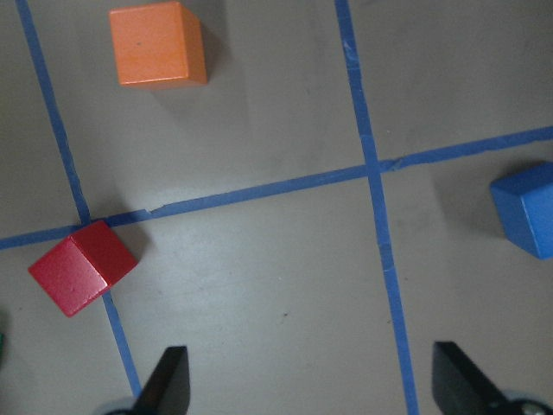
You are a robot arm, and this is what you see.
Is the end effector's horizontal position to the right of the blue block at pixel (523,194)? Format: JSON
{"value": false}
one word, left or right: which side of the red block at pixel (91,259) is the blue block at pixel (523,194) on in the picture? Format: JSON
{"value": "right"}
In the image, to move the red block at pixel (91,259) to the blue block at pixel (523,194), is the direction down or up? Format: JSON
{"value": "up"}
